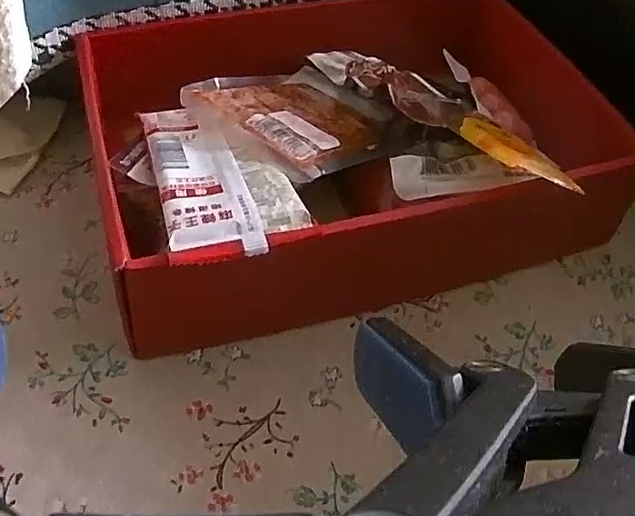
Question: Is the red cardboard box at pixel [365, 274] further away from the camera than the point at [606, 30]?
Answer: No

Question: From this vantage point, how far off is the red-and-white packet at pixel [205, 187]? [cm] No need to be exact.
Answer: 29 centimeters

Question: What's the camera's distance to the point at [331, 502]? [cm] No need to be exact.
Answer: 28 centimeters

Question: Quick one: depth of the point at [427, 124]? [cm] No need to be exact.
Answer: 37 centimeters

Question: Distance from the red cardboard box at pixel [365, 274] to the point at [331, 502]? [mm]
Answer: 104 millimeters

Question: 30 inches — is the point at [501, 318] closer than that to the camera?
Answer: Yes

